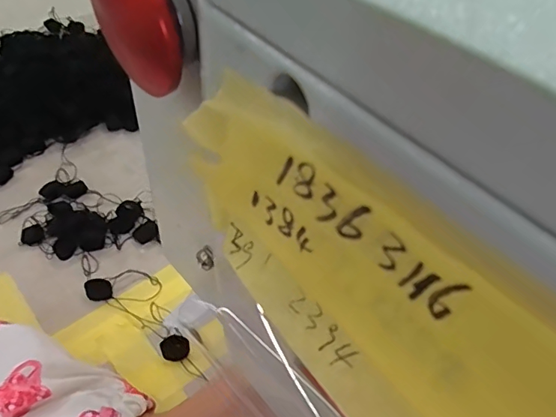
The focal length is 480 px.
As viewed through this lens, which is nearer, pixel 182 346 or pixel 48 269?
pixel 182 346

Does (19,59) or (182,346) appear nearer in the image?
(182,346)

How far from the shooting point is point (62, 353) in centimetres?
23.4

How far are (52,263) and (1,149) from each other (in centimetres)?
12.3

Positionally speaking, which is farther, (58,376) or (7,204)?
(7,204)

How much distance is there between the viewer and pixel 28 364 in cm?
21.6

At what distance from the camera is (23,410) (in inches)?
8.26

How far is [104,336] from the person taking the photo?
0.285 metres

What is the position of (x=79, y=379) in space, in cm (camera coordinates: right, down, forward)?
(-9.5, 8.2, 22.8)

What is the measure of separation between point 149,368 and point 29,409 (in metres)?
0.073

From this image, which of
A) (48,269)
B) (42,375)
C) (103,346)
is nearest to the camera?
(42,375)

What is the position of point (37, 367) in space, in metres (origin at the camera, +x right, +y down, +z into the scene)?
(-0.110, 0.072, 0.218)

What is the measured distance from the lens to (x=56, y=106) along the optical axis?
40.8 cm

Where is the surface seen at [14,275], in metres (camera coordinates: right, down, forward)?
(-0.173, 0.044, 0.313)

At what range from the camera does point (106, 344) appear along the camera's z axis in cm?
28.1

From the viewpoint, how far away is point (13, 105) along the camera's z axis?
1.302 ft

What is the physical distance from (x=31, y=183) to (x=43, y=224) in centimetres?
4.8

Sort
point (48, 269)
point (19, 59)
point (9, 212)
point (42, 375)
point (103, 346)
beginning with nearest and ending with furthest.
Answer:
1. point (42, 375)
2. point (103, 346)
3. point (48, 269)
4. point (9, 212)
5. point (19, 59)

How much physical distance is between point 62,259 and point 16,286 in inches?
1.23

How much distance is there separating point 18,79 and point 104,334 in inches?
9.88

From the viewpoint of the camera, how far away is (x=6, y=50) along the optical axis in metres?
0.455

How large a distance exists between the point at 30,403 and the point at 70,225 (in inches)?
5.90

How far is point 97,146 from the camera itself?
40.5cm
